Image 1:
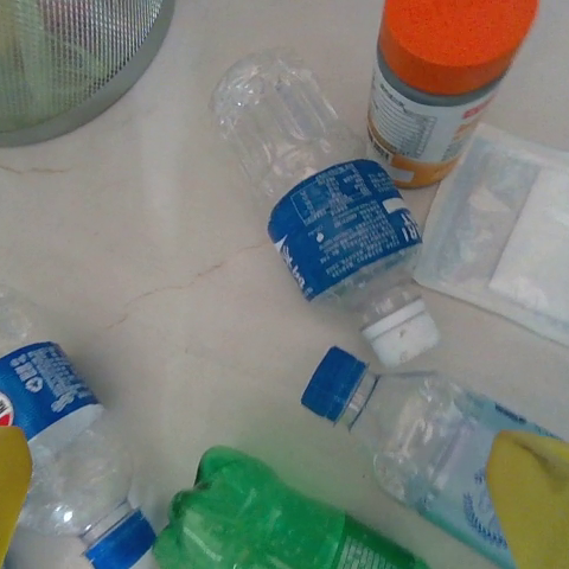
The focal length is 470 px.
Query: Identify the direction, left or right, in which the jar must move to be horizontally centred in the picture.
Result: Left
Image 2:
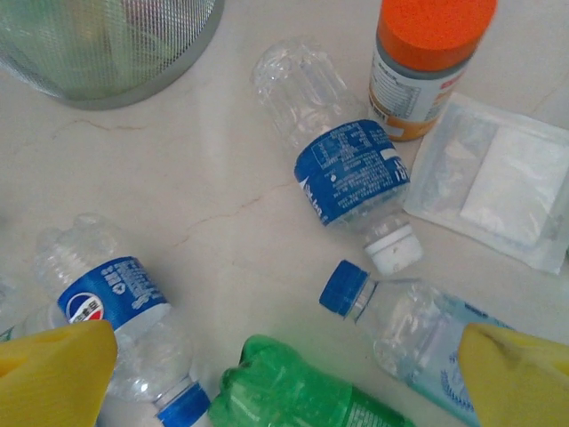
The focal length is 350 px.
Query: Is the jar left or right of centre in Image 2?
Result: Right
